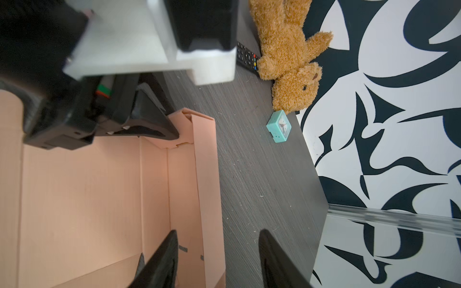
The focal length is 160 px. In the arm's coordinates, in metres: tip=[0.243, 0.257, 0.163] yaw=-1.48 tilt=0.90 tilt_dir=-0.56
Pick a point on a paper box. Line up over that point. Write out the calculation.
Paper box: pixel (93, 204)
Where the gripper would land: (147, 207)
Error right in the image ≈ -0.058 m
Error up in the image ≈ 0.007 m
Image right, in the arm's axes = (cos(yaw), sin(yaw)) = (cos(-1.48), sin(-1.48)) = (0.091, -0.996)
Image up, in the arm's axes = (-sin(yaw), cos(yaw)) = (0.996, 0.091)
Move = error right × image right + error up × image up = -0.058 × (0.091, -0.996) + 0.007 × (0.996, 0.091) = (0.002, 0.058) m
Target = tip + move = (0.243, 0.257) + (0.002, 0.058) = (0.245, 0.315) m
Distance to move = √(0.002² + 0.058²) = 0.058 m
Lined up already (within 0.02 m)? 0.058 ≥ 0.02, so no
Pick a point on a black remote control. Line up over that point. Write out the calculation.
Black remote control: pixel (247, 58)
Where the gripper would land: (147, 207)
Error right in the image ≈ 0.192 m
Error up in the image ≈ 0.295 m
Image right, in the arm's axes = (cos(yaw), sin(yaw)) = (cos(-1.48), sin(-1.48)) = (0.091, -0.996)
Image up, in the arm's axes = (-sin(yaw), cos(yaw)) = (0.996, 0.091)
Move = error right × image right + error up × image up = 0.192 × (0.091, -0.996) + 0.295 × (0.996, 0.091) = (0.311, -0.164) m
Target = tip + move = (0.243, 0.257) + (0.311, -0.164) = (0.554, 0.093) m
Distance to move = √(0.311² + (-0.164)²) = 0.352 m
Lined up already (within 0.02 m)? 0.352 ≥ 0.02, so no
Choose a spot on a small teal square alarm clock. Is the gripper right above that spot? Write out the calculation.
Small teal square alarm clock: pixel (279, 126)
Where the gripper would land: (147, 207)
Error right in the image ≈ 0.294 m
Error up in the image ≈ 0.157 m
Image right, in the arm's axes = (cos(yaw), sin(yaw)) = (cos(-1.48), sin(-1.48)) = (0.091, -0.996)
Image up, in the arm's axes = (-sin(yaw), cos(yaw)) = (0.996, 0.091)
Move = error right × image right + error up × image up = 0.294 × (0.091, -0.996) + 0.157 × (0.996, 0.091) = (0.183, -0.279) m
Target = tip + move = (0.243, 0.257) + (0.183, -0.279) = (0.426, -0.022) m
Distance to move = √(0.183² + (-0.279)²) = 0.334 m
Lined up (within 0.02 m)? 0.334 ≥ 0.02, so no
